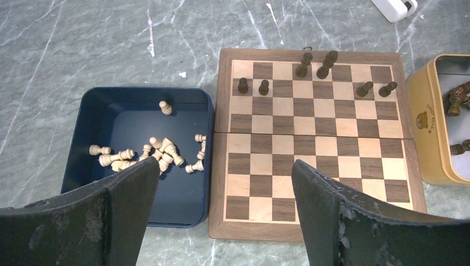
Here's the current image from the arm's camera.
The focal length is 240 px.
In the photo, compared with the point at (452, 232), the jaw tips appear higher.
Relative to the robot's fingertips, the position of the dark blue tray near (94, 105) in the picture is higher.
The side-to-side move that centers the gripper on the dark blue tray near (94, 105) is 207 millimeters to the left.
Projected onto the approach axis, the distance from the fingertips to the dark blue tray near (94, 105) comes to 177 millimeters.
